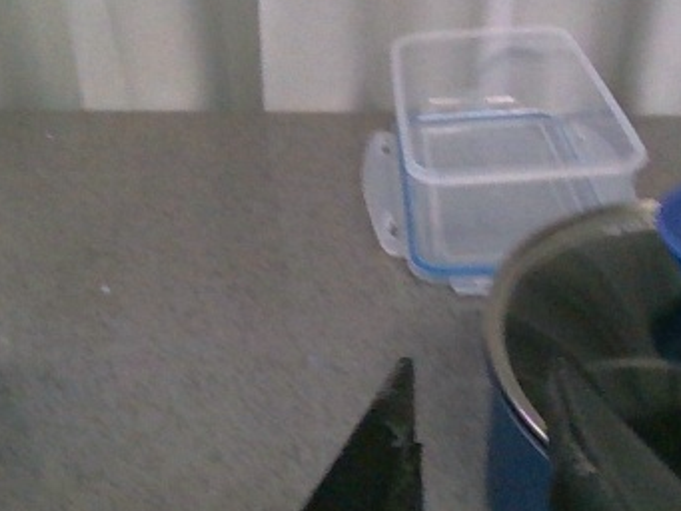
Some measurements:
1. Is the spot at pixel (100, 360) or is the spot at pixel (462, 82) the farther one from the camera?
The spot at pixel (462, 82) is the farther one.
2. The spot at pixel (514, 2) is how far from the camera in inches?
I'd estimate 22.4 inches.
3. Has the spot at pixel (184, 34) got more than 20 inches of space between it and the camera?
yep
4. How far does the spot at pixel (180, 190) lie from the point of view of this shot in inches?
Around 21.7 inches.
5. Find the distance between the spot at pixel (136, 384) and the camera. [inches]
I'd say 15.8 inches.
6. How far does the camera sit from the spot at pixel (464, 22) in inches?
It's roughly 23.3 inches from the lens.
